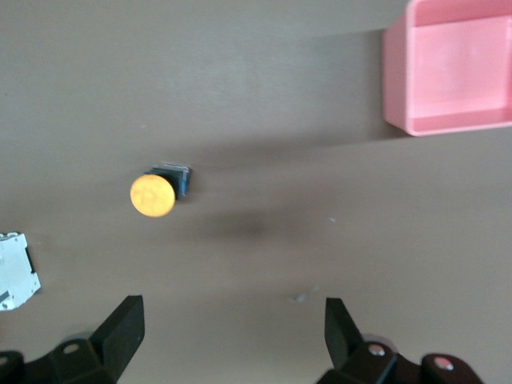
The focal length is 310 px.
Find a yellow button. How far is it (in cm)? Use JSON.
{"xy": [152, 194], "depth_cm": 27.4}
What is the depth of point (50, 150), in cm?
34.0
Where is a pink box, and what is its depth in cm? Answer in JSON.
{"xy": [446, 62], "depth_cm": 31.9}
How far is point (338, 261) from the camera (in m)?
0.38
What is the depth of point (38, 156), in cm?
34.2
